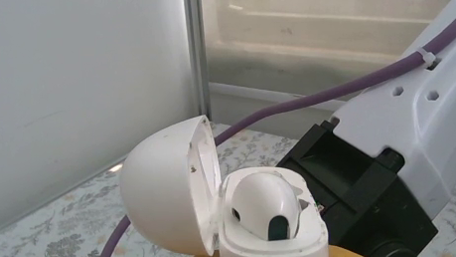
Would nudging the lid leftward in the camera's view give it more room from the white earbud at x=263, y=202? Format: JSON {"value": "yes"}
Suppose the white earbud at x=263, y=202 and the lid swapped positions. From the camera's view, which side of the lid would the white earbud at x=263, y=202 sit on, right or left? Format: JSON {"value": "left"}
